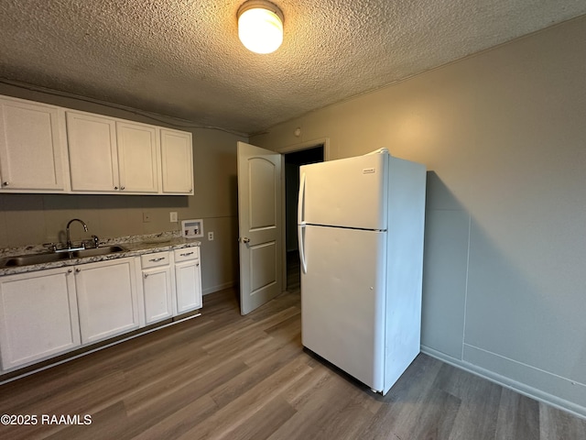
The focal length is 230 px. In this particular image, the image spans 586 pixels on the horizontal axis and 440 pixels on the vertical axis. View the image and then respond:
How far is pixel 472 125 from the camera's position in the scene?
176cm

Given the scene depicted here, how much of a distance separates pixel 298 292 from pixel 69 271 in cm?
254

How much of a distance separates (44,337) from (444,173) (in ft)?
11.3

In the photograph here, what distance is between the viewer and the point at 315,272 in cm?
193

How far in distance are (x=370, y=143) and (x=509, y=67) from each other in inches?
41.4

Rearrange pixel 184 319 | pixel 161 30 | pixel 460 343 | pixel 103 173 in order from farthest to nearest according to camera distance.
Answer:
pixel 184 319, pixel 103 173, pixel 460 343, pixel 161 30

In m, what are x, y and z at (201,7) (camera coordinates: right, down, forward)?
(-0.51, -1.19, 1.31)

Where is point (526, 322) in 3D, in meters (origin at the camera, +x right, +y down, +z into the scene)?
(1.60, 0.70, 1.60)

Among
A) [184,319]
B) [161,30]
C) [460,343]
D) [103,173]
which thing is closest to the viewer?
[161,30]

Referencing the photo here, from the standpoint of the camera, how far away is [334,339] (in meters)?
1.83

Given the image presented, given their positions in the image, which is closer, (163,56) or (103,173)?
(163,56)

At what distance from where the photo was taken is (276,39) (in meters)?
1.37

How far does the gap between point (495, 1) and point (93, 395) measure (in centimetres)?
352

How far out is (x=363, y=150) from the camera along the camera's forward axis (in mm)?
2379

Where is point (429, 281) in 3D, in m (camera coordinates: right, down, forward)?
(1.19, 0.54, 2.03)

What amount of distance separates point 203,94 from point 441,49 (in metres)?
2.08

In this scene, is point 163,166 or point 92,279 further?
point 163,166

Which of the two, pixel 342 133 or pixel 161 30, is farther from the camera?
pixel 342 133

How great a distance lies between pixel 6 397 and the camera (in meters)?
1.63

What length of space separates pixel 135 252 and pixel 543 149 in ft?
10.8

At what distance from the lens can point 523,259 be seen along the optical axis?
1.60m

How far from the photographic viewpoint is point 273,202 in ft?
10.4

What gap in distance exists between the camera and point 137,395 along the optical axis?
1.65 meters
